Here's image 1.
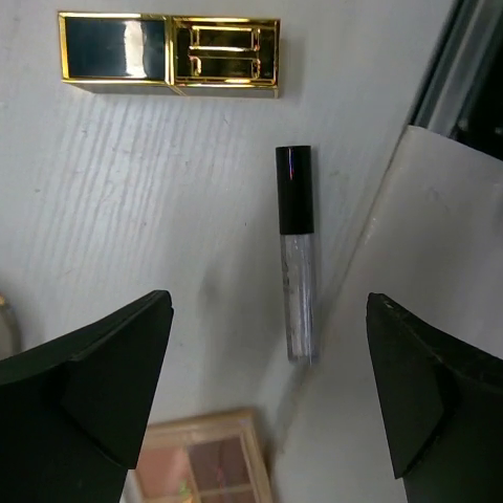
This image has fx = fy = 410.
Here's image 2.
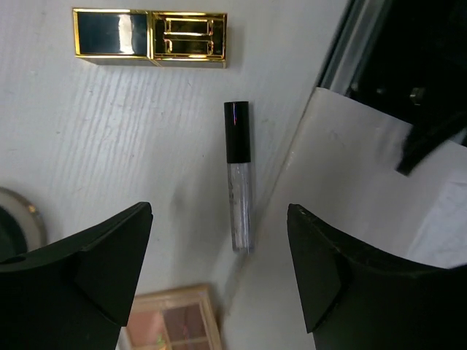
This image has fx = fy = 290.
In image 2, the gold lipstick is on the left.
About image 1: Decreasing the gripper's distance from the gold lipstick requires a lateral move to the left.
